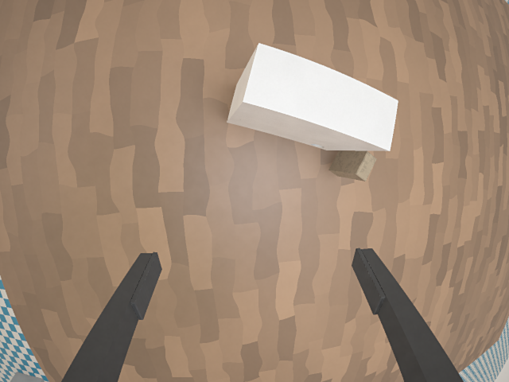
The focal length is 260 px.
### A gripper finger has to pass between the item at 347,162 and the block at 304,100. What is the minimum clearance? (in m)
0.011 m

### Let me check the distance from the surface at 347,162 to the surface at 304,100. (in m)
0.103 m

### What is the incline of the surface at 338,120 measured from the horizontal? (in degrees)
0 deg

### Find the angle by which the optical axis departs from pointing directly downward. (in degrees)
14 deg

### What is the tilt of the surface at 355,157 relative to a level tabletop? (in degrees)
90 deg

